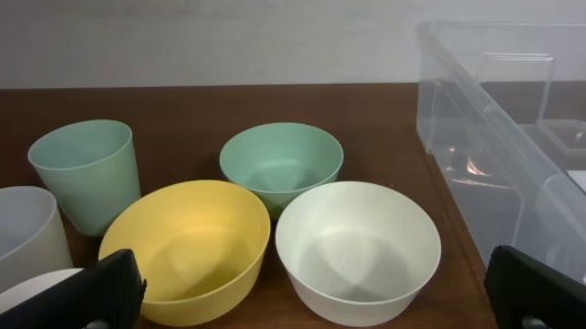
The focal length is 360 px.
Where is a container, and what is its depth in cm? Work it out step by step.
Pixel: (357, 242)
Opposite edges: (303, 300), (406, 198)
Span in the image = √((406 - 303)² + (300 - 198)²) = 145 px
Actual span ≈ 11.6 cm
Distance from the camera = focal length · actual span / span in the image = 360 · 11.6 / 145 = 28.8 cm
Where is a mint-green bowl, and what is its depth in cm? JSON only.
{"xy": [284, 156], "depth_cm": 41.6}
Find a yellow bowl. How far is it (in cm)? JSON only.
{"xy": [194, 228], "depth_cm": 32.2}
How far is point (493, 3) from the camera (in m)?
0.573
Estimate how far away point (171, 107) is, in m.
0.546
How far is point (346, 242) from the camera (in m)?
0.317
